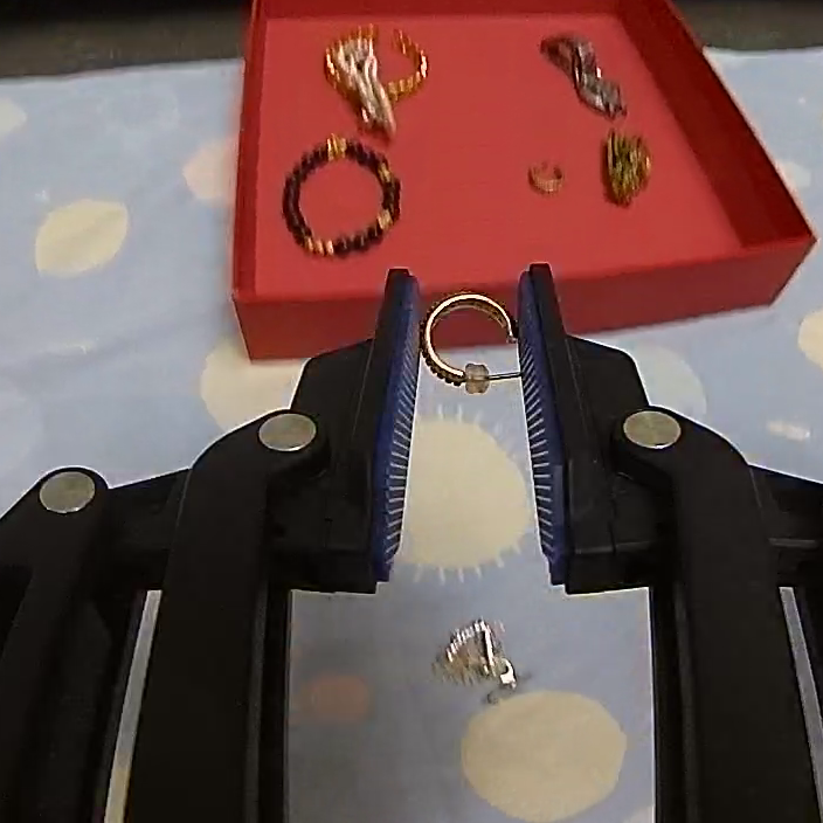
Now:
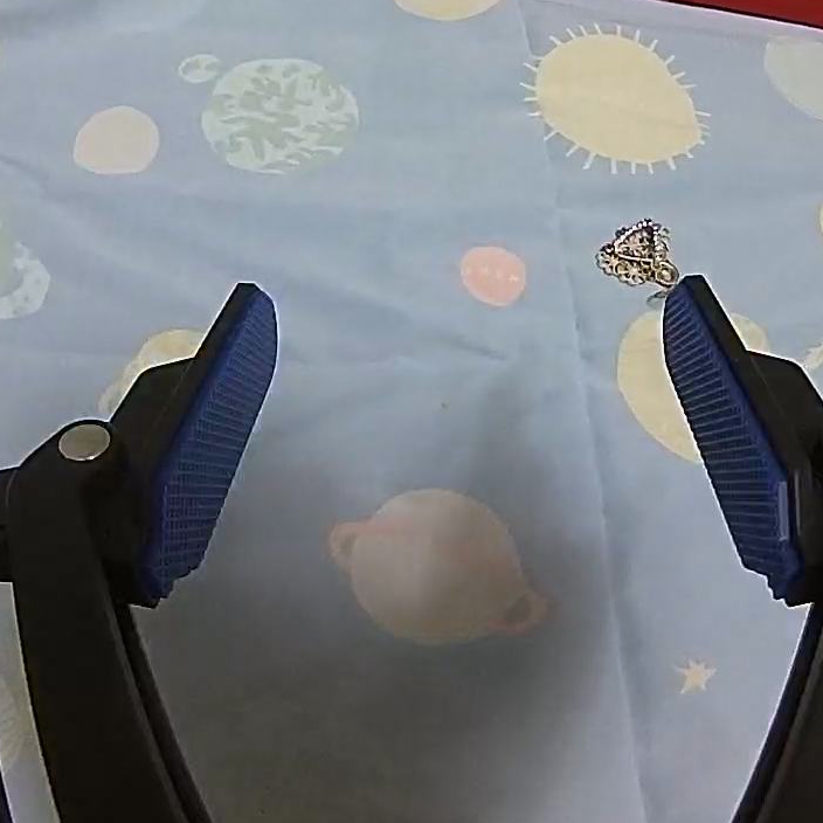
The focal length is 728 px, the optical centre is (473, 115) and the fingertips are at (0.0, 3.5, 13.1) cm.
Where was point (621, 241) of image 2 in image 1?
[455, 647]
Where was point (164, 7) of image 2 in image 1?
[10, 443]
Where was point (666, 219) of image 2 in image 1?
[498, 618]
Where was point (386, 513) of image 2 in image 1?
out of view
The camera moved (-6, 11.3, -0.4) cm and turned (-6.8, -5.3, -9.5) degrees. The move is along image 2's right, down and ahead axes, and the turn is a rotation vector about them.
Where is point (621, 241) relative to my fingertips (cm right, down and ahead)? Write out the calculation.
In image 1: (455, 647)
Lens distortion: too large to triangulate
Depth by eye ≈ 22.0 cm
Right of the camera ≈ 4.6 cm
Down from the camera ≈ 3.9 cm
From the fingertips = (right, down, depth) − fingertips = (4.6, 3.9, 22.0) − (0.0, 3.5, 13.1) = (4.6, 0.4, 8.9) cm
Between the fingers? no
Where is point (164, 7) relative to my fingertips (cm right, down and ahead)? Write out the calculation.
In image 1: (10, 443)
Lens distortion: too large to triangulate
Depth by eye ≈ 25.3 cm
Right of the camera ≈ -11.6 cm
Down from the camera ≈ -4.0 cm
From the fingertips = (right, down, depth) − fingertips = (-11.6, -4.0, 25.3) − (0.0, 3.5, 13.1) = (-11.6, -7.5, 12.2) cm
Between the fingers? no
